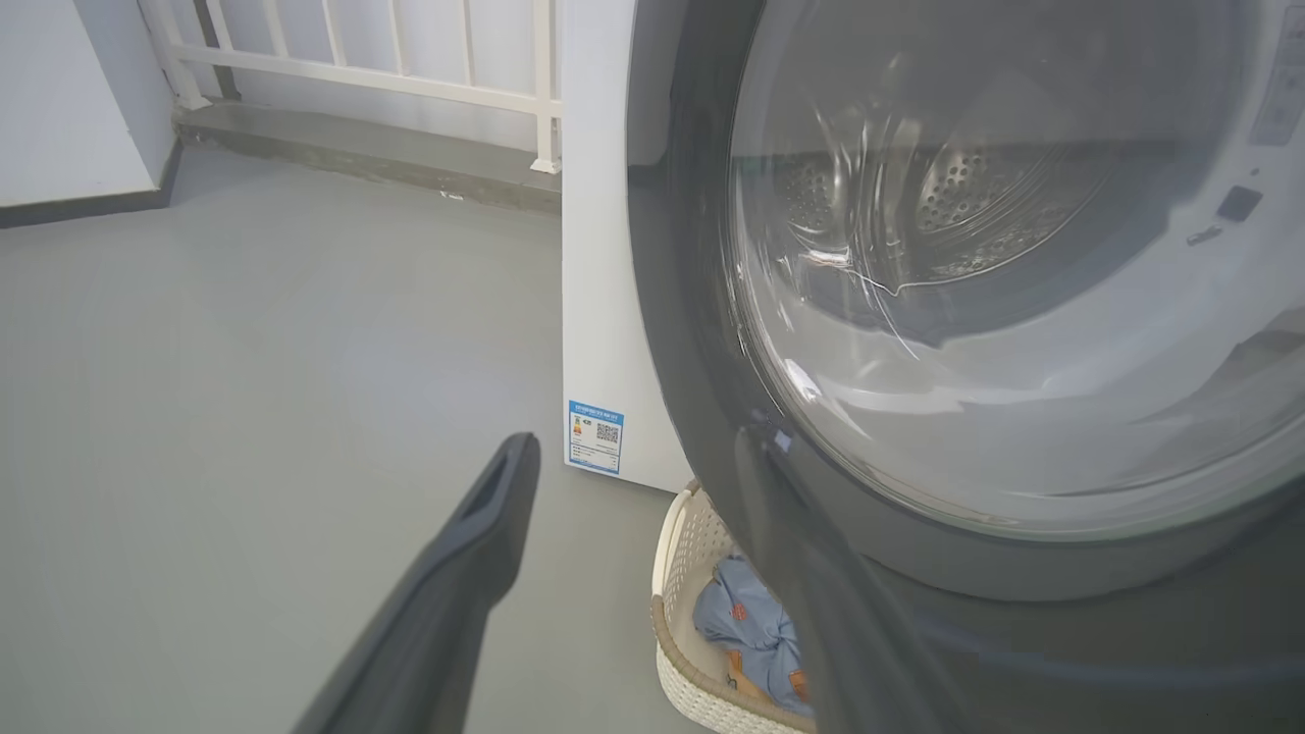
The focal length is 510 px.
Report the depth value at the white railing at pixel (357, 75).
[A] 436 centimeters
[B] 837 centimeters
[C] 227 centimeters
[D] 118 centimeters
D

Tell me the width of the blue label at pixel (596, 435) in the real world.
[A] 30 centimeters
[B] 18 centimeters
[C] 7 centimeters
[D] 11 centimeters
C

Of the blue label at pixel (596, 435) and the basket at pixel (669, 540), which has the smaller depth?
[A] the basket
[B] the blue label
A

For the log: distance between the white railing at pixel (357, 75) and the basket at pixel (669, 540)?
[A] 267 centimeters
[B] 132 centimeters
B

